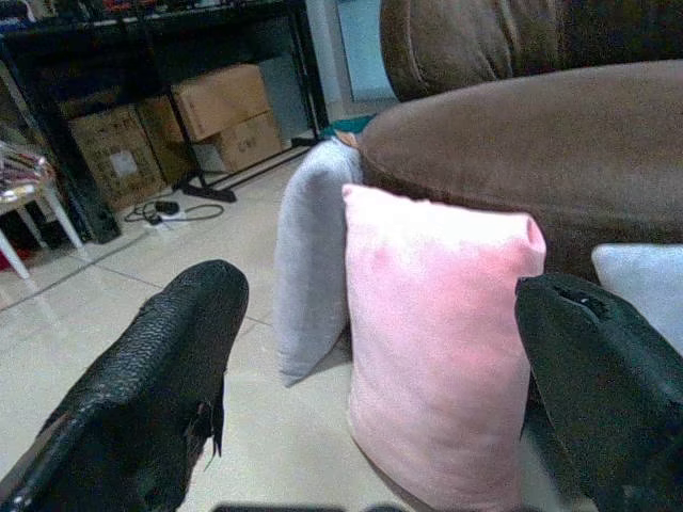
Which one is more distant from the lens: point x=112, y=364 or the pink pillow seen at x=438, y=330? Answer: the pink pillow seen at x=438, y=330
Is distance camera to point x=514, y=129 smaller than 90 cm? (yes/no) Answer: yes
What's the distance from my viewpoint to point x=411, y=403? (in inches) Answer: 18.5 in
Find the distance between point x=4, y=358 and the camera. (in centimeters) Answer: 104.1 cm
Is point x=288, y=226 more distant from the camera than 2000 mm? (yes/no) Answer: no
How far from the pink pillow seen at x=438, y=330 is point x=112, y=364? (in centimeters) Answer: 38.4 cm
